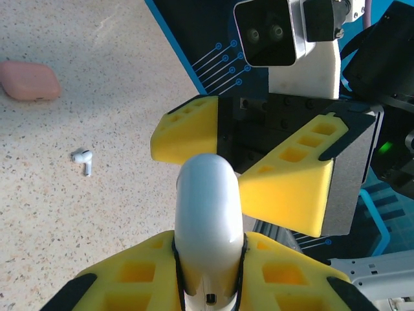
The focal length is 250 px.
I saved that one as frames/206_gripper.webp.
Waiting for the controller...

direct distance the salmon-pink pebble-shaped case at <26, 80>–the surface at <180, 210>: 11.6 inches
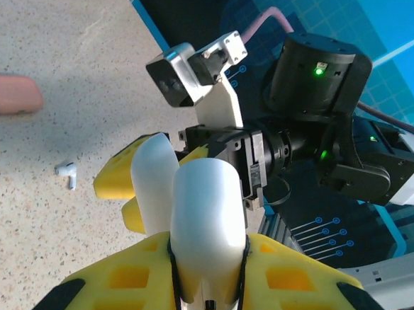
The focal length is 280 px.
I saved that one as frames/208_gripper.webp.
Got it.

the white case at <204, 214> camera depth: 2.7 inches
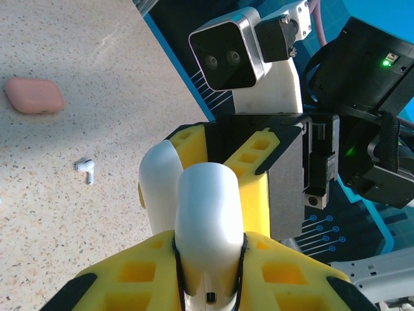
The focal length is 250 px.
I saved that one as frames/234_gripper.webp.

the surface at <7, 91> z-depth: 11.1 inches
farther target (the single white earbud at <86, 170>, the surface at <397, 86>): the single white earbud at <86, 170>
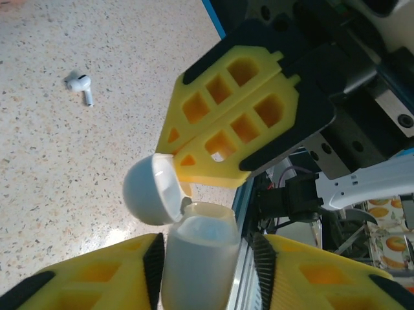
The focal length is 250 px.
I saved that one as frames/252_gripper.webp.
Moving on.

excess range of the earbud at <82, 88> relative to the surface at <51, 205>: 1.5 inches
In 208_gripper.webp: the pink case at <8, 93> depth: 11.5 inches
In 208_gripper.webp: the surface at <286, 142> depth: 9.5 inches
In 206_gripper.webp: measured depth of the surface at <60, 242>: 10.0 inches
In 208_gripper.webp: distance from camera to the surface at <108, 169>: 8.8 inches
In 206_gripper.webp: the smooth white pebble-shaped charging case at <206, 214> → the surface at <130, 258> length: 1.0 inches
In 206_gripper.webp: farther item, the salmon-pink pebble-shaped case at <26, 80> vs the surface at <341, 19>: the salmon-pink pebble-shaped case at <26, 80>
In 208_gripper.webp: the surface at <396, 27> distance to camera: 21.6 inches
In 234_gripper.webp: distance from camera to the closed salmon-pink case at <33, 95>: 11.5 inches
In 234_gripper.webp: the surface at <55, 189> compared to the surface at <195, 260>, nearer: the surface at <195, 260>
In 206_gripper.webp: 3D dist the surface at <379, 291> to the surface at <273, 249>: 16.3 inches
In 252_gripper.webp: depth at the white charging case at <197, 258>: 2.7 inches
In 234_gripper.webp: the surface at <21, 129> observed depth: 11.2 inches
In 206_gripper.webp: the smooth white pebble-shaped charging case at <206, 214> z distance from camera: 2.7 inches
